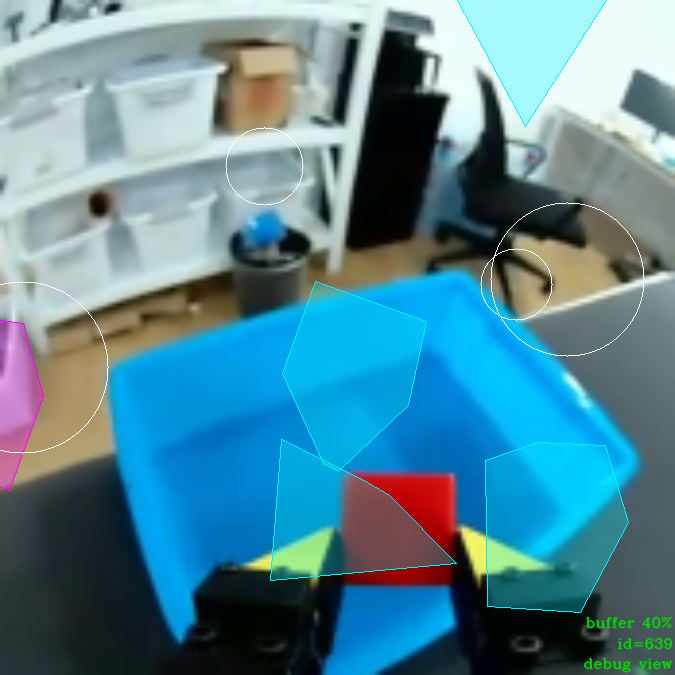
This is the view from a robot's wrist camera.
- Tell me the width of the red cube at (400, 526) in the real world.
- About 3.2 centimetres
